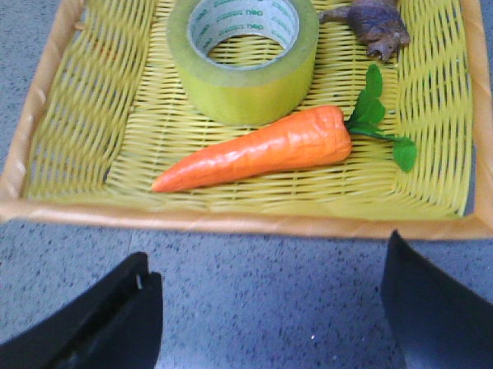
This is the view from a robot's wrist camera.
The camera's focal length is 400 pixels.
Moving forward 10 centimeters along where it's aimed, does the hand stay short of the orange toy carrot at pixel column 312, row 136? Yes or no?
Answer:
yes
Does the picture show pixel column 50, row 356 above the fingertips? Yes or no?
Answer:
No.
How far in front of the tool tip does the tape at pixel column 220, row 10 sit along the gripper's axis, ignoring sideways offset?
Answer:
It's 25.2 centimeters.
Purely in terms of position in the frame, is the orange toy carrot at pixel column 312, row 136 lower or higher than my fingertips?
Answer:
In the frame, the orange toy carrot at pixel column 312, row 136 appears higher than the fingertips.
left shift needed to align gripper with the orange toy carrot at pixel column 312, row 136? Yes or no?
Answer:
no
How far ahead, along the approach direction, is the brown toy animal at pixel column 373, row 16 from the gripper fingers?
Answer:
The brown toy animal at pixel column 373, row 16 is 25.0 centimeters ahead.
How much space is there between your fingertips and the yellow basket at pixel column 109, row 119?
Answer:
The gap is 23.3 centimeters.
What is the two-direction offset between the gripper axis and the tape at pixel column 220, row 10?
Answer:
The sideways and vertical offset from the gripper's axis to the tape at pixel column 220, row 10 is 3.7 centimeters left and 7.4 centimeters up.
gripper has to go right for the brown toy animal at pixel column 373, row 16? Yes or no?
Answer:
yes
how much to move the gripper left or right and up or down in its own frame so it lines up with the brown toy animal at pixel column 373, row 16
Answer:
The sideways and vertical offset from the gripper's axis to the brown toy animal at pixel column 373, row 16 is 8.4 centimeters right and 6.9 centimeters up.
